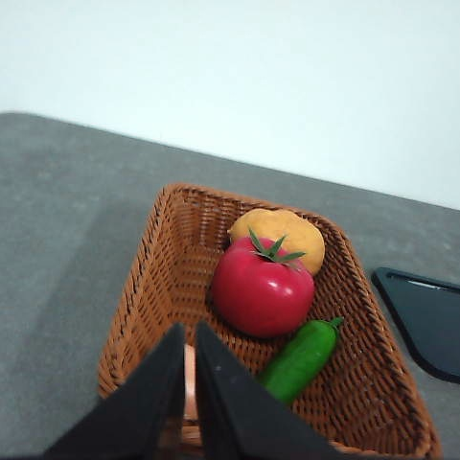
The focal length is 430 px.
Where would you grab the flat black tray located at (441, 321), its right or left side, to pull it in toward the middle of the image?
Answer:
left
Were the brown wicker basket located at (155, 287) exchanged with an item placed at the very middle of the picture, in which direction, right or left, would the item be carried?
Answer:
left
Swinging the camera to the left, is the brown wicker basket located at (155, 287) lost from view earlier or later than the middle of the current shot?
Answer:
later
